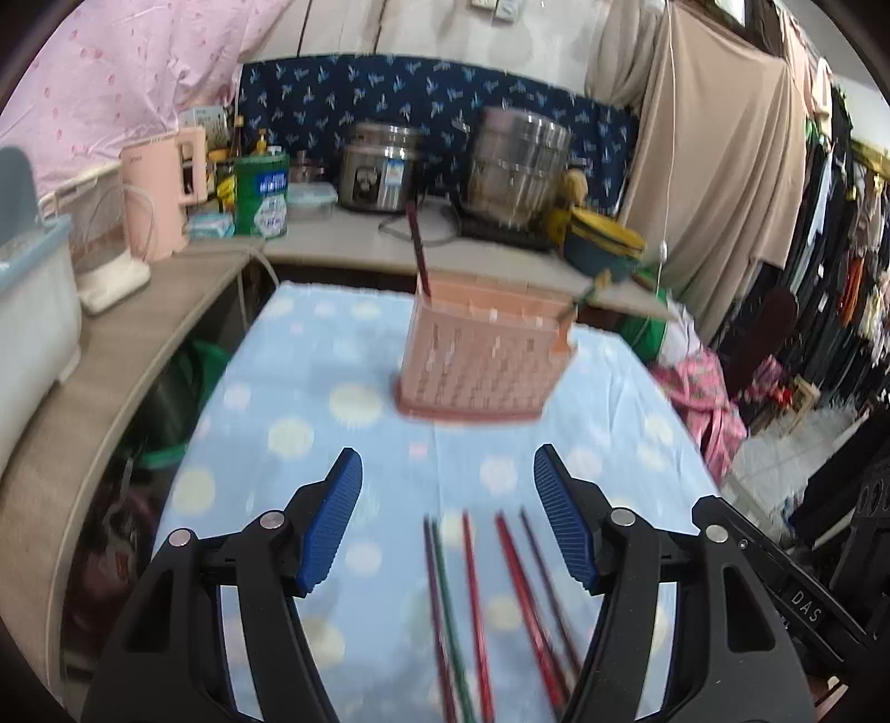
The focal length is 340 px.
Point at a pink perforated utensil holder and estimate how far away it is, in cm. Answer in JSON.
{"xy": [489, 350], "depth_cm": 32.8}
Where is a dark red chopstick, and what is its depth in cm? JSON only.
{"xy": [428, 545], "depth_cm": 26.5}
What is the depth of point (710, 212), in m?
0.94
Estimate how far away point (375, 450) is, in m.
0.33
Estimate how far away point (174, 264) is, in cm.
45.3
